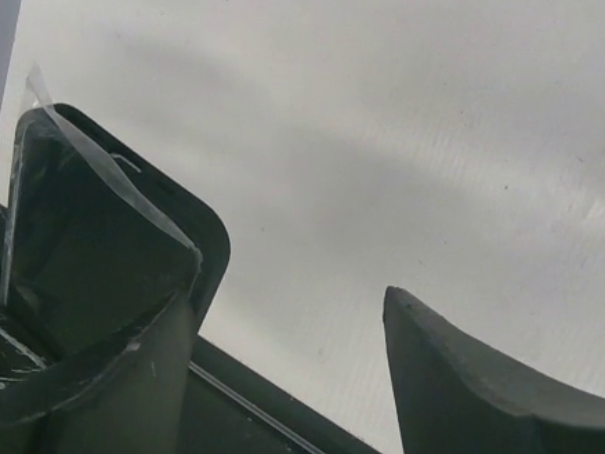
### Would you say the surface at (408, 146) or the surface at (46, 170) is farther from the camera?
the surface at (408, 146)

### Would you say the surface at (297, 21) or the surface at (448, 54) is farther from the camera?
the surface at (297, 21)

### Would you say the surface at (576, 156) or the surface at (113, 246) is farther from the camera?
the surface at (576, 156)

### Looking at this photo, what's the depth of the surface at (334, 214)?
38.2 centimetres

### How far apart are the surface at (46, 170) and the surface at (576, 156) in real space, point to point?
27.3 centimetres

### Length of the straight line joining the surface at (334, 214) and the surface at (113, 246)?
24.2 centimetres

